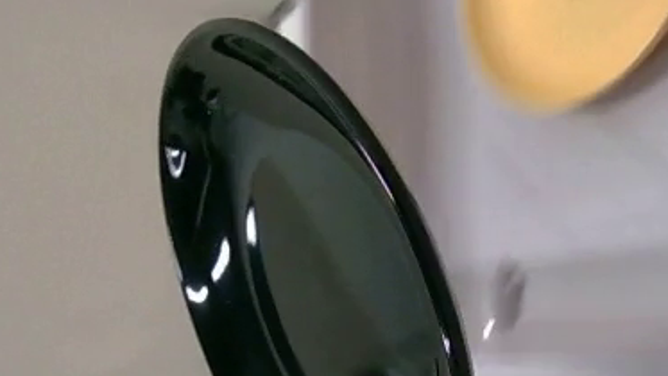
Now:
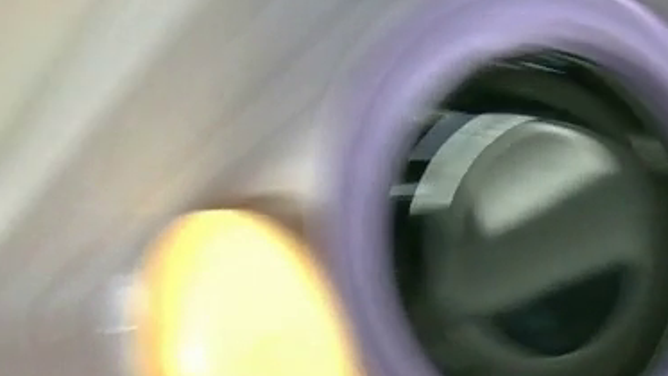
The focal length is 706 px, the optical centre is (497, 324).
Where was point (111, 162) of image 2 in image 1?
out of view
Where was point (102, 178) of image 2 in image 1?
out of view
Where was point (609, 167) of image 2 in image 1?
out of view
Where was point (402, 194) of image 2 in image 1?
out of view
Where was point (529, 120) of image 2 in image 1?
out of view
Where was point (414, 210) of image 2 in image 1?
out of view
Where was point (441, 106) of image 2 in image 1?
out of view
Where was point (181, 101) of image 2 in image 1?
out of view
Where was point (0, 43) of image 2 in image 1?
out of view
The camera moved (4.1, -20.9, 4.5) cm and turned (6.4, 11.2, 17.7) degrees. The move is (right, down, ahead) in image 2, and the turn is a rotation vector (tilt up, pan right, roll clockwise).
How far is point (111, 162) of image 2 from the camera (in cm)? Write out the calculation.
In image 1: out of view, so can't triangulate
Depth by eye ≈ 34.0 cm
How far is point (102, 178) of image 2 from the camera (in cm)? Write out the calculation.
In image 1: out of view, so can't triangulate
Depth by eye ≈ 35.2 cm
